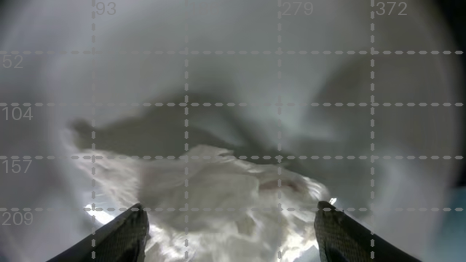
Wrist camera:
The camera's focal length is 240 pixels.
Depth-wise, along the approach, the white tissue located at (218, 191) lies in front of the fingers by 2.0 cm.
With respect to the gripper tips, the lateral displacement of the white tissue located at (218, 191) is 0.7 cm left.
